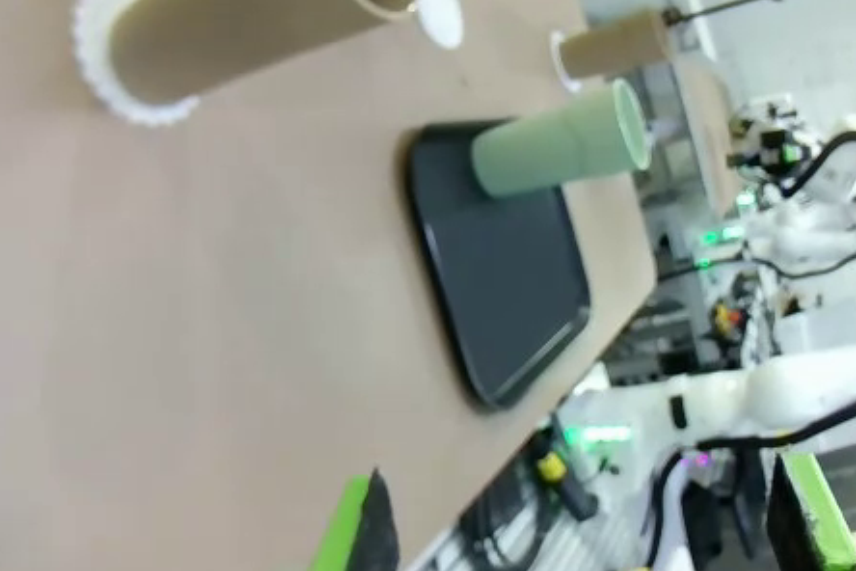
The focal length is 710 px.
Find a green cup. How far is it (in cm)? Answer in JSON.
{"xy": [588, 139], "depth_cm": 63.6}
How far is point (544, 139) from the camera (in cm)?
65.5
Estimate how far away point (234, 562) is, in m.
0.328
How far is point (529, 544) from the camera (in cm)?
90.9
